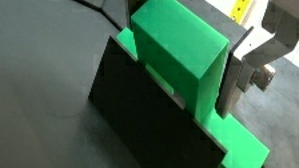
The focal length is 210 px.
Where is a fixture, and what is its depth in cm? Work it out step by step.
Location: (156, 135)
Endpoints: (128, 147), (175, 105)
Span in pixels = sqrt((175 - 128)**2 + (147 - 105)**2) = 63 px
True span ~ 4.9 cm
Distance = focal length * true span / span in pixels = 210 * 4.9 / 63 = 16.3 cm
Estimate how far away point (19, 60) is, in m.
0.17
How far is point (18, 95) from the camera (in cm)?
14.3
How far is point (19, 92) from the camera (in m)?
0.14
